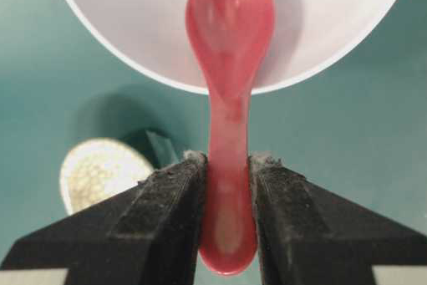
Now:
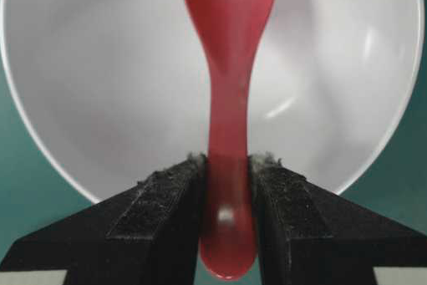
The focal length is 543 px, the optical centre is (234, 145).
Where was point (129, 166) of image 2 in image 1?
[162, 36]
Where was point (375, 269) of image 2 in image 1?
on the gripper
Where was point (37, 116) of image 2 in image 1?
out of view
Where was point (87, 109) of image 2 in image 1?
out of view
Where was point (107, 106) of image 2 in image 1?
out of view
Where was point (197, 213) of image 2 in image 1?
on the gripper
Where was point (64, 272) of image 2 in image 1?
on the gripper
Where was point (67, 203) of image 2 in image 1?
[113, 79]
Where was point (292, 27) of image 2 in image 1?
out of view
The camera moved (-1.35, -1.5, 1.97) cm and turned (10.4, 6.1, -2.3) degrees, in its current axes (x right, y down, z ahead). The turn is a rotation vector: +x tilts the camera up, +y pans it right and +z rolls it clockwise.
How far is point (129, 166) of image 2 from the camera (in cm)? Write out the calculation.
Same point in image 1: (162, 36)
Lens distortion: small
Corrected for the turn = (162, 36) rotated by (-10.4, -6.1, 2.3) degrees = (107, 131)
Parallax in y = 131 − 166 = -35 px
Pixels from centre = 131 − 145 = -14 px
Depth = (focal length × move down − pixels from centre × move ahead) / parallax = (543 × (-1.5) − (-14) × 1.97) / (-35) = (-814.5 − (-27.58)) / (-35) = -786.92 / (-35) = 22.5 cm
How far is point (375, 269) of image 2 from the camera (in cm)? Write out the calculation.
Same point in image 1: it moves with the camera, so can't triangulate
Estimated depth ≈ 7.7 cm
